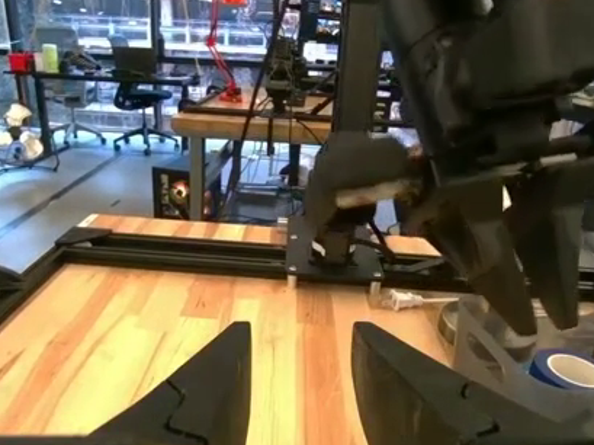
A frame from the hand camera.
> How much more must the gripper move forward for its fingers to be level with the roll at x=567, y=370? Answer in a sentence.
The forward distance from the fingertips along the gripper's axis to the roll at x=567, y=370 is 23.4 cm.
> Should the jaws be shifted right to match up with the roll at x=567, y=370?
Yes.
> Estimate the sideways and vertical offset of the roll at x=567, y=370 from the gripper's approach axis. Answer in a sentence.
The in-plane displacement from the gripper axis to the roll at x=567, y=370 amounts to 24.0 cm to the right and 16.1 cm down.
